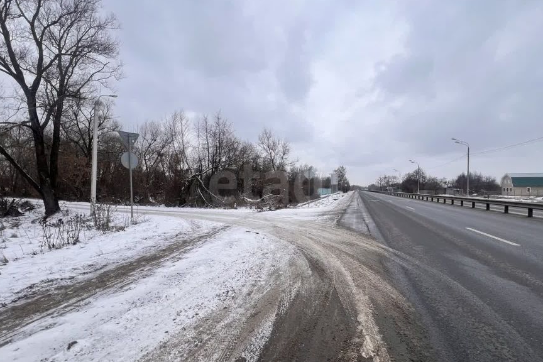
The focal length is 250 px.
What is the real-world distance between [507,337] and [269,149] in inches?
2032

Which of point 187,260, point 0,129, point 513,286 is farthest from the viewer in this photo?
point 0,129

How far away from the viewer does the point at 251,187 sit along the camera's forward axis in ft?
95.6

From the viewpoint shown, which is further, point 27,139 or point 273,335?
point 27,139

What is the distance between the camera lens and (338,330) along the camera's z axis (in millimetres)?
2709

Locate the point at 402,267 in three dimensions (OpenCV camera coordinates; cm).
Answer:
(257, 170, 491)

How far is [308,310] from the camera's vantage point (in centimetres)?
319

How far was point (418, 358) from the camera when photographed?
87.6 inches

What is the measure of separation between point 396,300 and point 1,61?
19774 mm

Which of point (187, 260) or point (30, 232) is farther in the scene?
point (30, 232)

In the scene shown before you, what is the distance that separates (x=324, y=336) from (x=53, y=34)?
19.6m

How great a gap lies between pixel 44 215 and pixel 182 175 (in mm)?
11370

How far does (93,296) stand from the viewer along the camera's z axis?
12.0 feet

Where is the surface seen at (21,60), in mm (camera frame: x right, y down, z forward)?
(-13443, -6442, 13969)

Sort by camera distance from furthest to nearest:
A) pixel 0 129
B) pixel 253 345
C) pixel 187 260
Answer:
1. pixel 0 129
2. pixel 187 260
3. pixel 253 345

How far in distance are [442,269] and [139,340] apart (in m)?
5.08

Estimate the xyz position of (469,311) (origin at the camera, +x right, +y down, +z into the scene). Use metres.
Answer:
(2.47, 1.64, 3.10)

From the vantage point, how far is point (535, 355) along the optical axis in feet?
7.38

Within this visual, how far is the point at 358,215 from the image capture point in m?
15.1

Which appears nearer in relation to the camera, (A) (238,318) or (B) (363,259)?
(A) (238,318)

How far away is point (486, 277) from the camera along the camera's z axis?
4.28m

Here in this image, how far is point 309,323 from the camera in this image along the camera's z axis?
9.46ft

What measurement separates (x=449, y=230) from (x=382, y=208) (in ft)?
35.4
